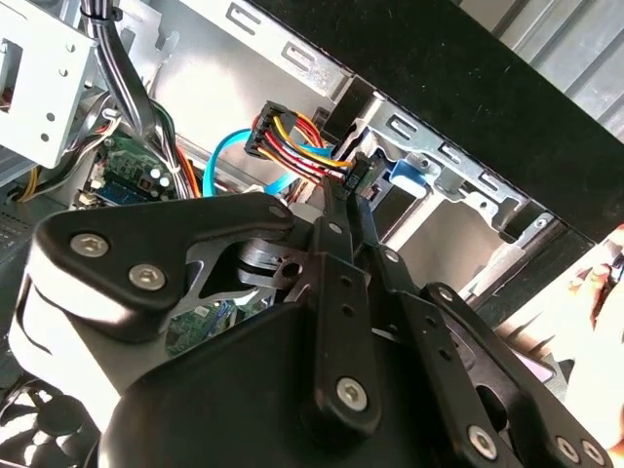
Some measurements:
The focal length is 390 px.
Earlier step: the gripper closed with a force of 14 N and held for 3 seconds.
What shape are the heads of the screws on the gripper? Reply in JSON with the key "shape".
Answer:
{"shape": "round"}
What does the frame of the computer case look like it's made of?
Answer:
Sheet metal
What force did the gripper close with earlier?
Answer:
14 N
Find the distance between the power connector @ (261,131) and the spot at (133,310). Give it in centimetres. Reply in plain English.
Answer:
10.7 centimeters
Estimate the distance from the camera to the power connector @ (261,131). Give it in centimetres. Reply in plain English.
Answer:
It's roughly 15.8 centimeters from the lens.
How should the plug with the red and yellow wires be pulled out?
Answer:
Grip the plug's body and pull it straight out rather than tugging on the wires.
